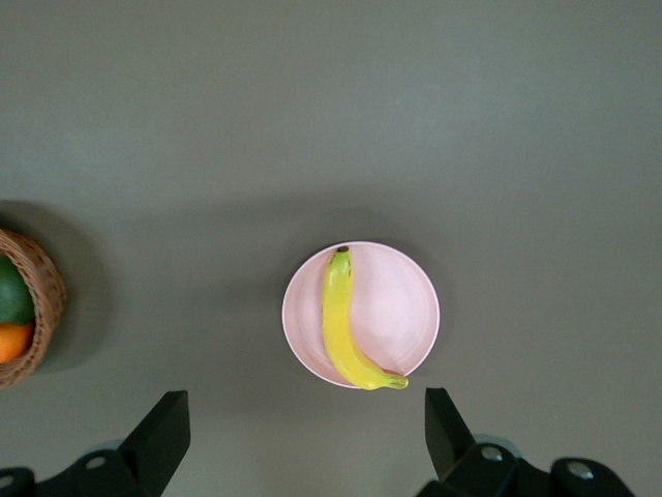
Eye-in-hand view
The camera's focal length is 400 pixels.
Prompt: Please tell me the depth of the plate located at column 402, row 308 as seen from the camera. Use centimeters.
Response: Approx. 51.3 cm

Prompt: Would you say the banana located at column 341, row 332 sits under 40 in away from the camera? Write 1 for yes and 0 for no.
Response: 1

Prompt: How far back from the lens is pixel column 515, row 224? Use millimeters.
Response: Approx. 485 mm

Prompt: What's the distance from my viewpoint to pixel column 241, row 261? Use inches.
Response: Approx. 20.6 in

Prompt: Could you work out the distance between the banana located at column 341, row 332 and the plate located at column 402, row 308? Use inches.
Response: Approx. 3.3 in

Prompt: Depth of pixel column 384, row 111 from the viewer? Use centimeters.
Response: Approx. 46.6 cm

